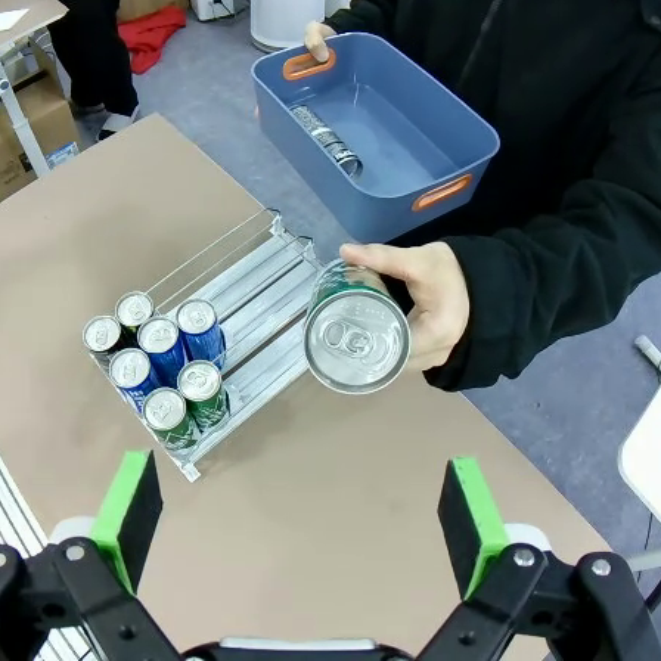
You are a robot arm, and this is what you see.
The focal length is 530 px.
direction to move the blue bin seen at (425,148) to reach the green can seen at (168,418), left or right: left
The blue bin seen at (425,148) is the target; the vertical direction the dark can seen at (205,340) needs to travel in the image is up.
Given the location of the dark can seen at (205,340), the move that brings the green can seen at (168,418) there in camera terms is 33mm to the right, 88mm up and 72mm forward.
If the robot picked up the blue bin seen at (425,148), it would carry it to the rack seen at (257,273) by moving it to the left in the frame.
